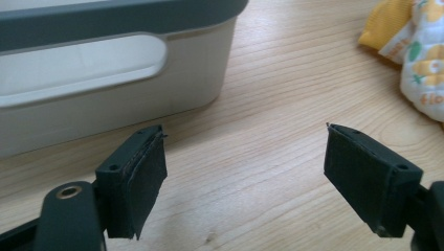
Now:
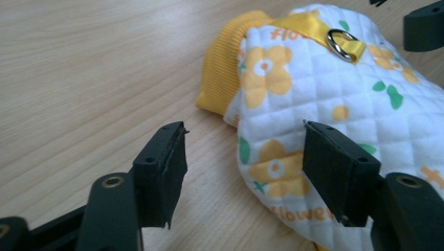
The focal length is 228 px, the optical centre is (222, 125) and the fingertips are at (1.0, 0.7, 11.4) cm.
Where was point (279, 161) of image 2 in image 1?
[439, 61]
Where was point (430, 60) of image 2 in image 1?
out of view
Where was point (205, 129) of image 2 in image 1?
[356, 60]
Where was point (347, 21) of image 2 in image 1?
out of view
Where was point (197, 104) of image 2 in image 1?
[359, 41]
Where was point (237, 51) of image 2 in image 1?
out of view
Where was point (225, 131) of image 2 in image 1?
[376, 62]
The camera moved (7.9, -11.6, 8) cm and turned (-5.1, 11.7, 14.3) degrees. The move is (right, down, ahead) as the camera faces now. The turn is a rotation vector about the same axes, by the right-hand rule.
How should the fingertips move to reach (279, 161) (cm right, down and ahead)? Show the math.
Match in image 1: (439, 61)
Lens distortion: small
Corrected for the turn = (439, 61) rotated by (5.1, -11.7, -14.3) degrees = (349, 8)
Shift in y = 8 − 161 = -153 px
Pixels from centre = 8 − 125 = -117 px
Depth = (focal length × move down − pixels from centre × move ahead) / shift = (228 × (-11.6) − (-117) × 8) / (-153) = (-2644.8 − (-936)) / (-153) = -1708.8 / (-153) = 11.2 cm
Right of the camera = (x − centre x) × depth / focal length = (279 − 222) × 11.2 / 228 = 2.8 cm
Down from the camera = (y − centre y) × depth / focal length = (161 − 125) × 11.2 / 228 = 1.8 cm
Offset = (right, down, depth) − fingertips = (2.8, 1.8, 11.2) − (1.0, 0.7, 11.4) = (1.8, 1.1, -0.2) cm
Is that point where the fingertips would close? yes
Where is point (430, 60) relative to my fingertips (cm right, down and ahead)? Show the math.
Match in image 1: out of view, so can't triangulate
Estimated depth ≈ 22.5 cm
Right of the camera ≈ 20.8 cm
Down from the camera ≈ -6.5 cm
Offset = (right, down, depth) − fingertips = (20.8, -6.5, 22.5) − (1.0, 0.7, 11.4) = (19.8, -7.2, 11.1) cm
Is that point where the fingertips would close? no
